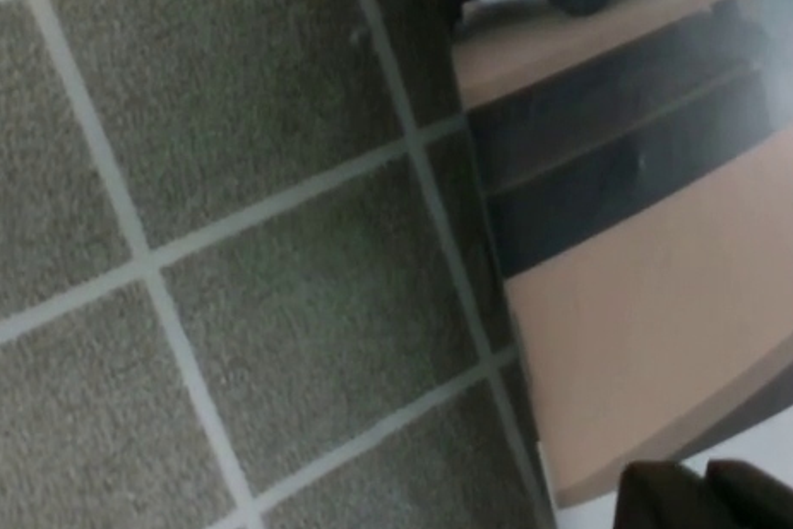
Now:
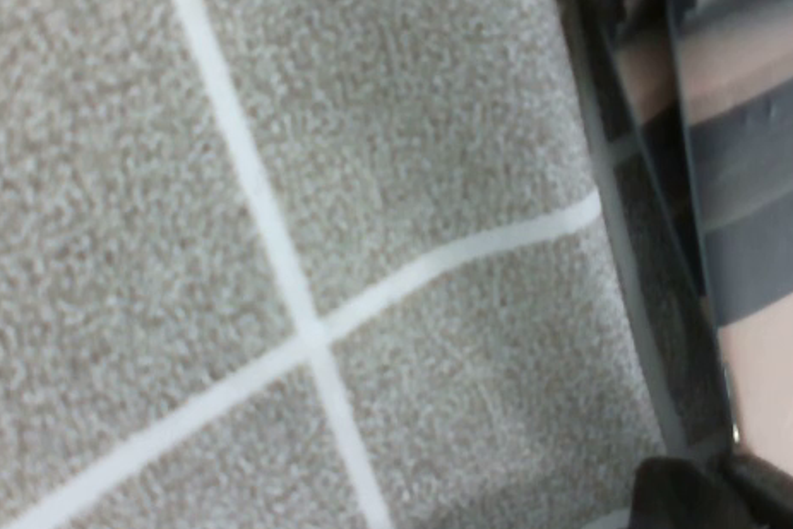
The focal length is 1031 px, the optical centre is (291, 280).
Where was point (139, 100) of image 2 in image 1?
[17, 100]
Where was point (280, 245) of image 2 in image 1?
[120, 198]
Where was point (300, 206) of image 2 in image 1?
[136, 173]
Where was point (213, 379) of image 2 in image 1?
[68, 282]
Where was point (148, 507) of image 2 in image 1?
[18, 360]
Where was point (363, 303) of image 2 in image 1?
[188, 243]
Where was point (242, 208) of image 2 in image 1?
[92, 172]
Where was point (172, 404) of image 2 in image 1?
[38, 296]
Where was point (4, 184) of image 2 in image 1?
out of view
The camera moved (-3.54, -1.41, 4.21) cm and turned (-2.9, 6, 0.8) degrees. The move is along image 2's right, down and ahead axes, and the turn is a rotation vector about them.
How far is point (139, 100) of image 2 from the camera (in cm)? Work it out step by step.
In image 1: (17, 100)
Lens distortion: small
Corrected for the turn = (17, 100) rotated by (2.9, -6, -0.8) degrees = (-109, 43)
Parallax in x = -109 - 139 = -248 px
Pixels from centre = -109 - 291 = -400 px
Depth = (focal length × move right - pixels from centre × move ahead) / parallax = (1031 × (-3.54) - (-400) × 4.21) / (-248) = (-3649.74 - (-1684)) / (-248) = -1965.74 / (-248) = 7.9 cm
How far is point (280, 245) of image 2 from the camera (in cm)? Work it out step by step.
In image 1: (120, 198)
Lens distortion: small
Corrected for the turn = (120, 198) rotated by (2.9, -6, -0.8) degrees = (4, 146)
Parallax in x = 4 - 280 = -276 px
Pixels from centre = 4 - 291 = -287 px
Depth = (focal length × move right - pixels from centre × move ahead) / parallax = (1031 × (-3.54) - (-287) × 4.21) / (-276) = (-3649.74 - (-1208.27)) / (-276) = -2441.47 / (-276) = 8.8 cm
